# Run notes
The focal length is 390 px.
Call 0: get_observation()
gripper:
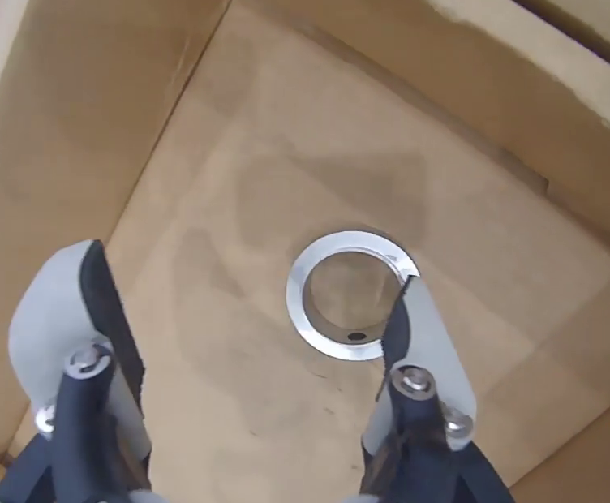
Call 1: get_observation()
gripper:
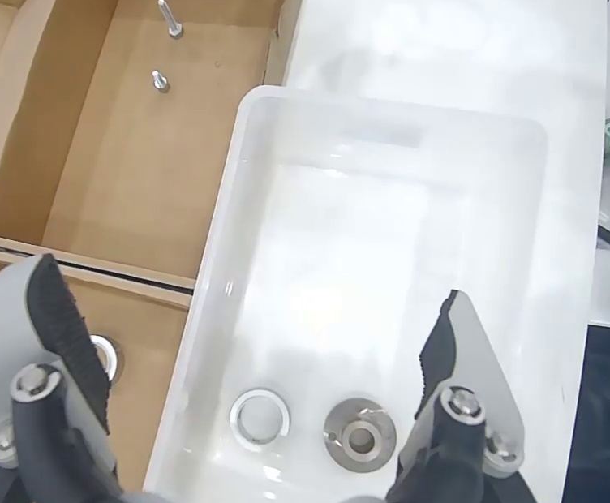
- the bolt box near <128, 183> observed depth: 14.3 inches
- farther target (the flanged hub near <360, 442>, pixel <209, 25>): pixel <209, 25>
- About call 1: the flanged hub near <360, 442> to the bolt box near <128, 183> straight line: 12.2 inches
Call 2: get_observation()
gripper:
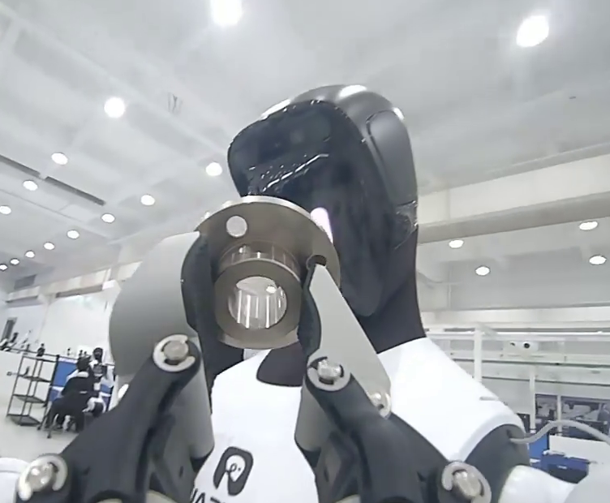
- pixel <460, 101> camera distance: 204.5 inches
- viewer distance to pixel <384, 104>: 14.9 inches
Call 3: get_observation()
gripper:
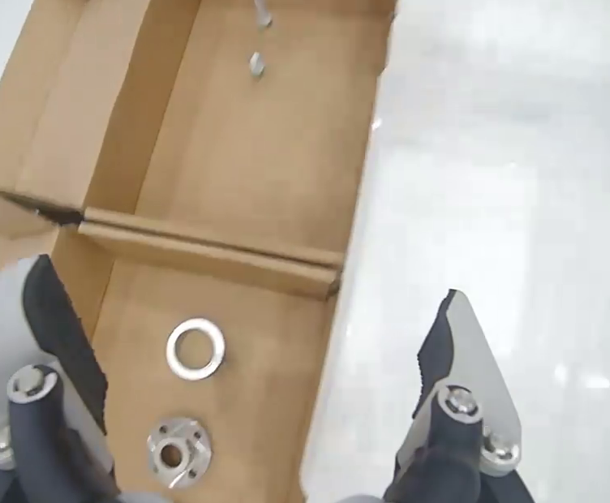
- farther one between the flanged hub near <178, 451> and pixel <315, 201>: pixel <315, 201>
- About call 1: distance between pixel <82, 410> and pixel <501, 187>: 13.7 inches
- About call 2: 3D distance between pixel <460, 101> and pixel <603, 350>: 205.7 inches
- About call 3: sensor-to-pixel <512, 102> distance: 15.1 inches
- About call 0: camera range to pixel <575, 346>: 5.7 inches
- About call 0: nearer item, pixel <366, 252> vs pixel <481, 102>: pixel <481, 102>
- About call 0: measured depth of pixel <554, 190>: 5.2 inches
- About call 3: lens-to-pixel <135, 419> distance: 12.1 inches
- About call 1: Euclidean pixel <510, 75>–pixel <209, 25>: 11.4 inches
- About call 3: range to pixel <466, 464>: 2.9 inches
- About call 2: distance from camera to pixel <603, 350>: 280.4 inches
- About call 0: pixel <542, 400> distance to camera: 5.9 inches
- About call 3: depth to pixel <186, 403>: 12.2 inches
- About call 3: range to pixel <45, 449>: 2.4 inches
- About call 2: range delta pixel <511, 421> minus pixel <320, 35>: -164.4 inches
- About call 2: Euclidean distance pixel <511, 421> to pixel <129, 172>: 272.0 inches
